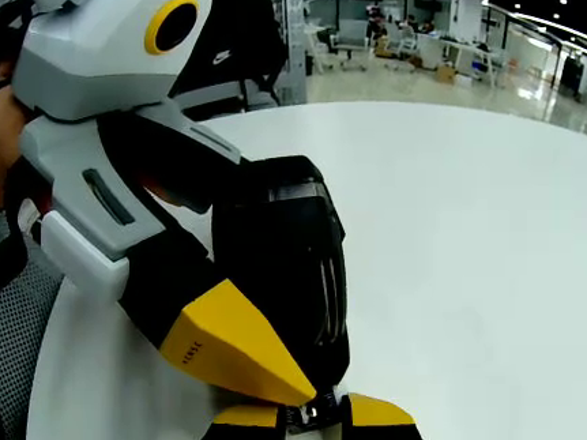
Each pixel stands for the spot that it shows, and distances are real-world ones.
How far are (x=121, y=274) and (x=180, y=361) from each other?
32 mm

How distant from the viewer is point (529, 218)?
0.687ft

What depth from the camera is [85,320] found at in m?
0.164

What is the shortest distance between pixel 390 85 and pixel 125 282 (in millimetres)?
3578

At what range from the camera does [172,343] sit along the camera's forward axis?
0.072 m

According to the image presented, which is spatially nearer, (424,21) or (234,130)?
(234,130)

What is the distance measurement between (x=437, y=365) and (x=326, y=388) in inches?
2.60

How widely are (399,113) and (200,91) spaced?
0.796m

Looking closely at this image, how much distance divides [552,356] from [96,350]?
301mm

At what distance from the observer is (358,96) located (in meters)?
2.711

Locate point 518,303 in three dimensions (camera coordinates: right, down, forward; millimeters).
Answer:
(152, 52, 145)

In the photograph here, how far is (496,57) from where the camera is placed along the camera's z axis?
314.5cm

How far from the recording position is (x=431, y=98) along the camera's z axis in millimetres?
2695

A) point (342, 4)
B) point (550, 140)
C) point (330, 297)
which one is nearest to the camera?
point (330, 297)

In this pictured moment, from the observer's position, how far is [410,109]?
422 mm

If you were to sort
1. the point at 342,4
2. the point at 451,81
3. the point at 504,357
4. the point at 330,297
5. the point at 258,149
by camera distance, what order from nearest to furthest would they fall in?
the point at 330,297, the point at 504,357, the point at 258,149, the point at 451,81, the point at 342,4

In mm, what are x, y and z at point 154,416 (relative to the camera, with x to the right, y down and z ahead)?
(-78, 102, 116)

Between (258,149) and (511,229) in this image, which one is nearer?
(511,229)

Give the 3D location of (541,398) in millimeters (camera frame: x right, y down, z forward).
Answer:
(141, 98, 94)

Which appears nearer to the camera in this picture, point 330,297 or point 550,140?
point 330,297

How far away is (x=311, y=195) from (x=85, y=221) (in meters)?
0.070

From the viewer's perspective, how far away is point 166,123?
5.09 inches

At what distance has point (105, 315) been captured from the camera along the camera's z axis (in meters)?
0.167
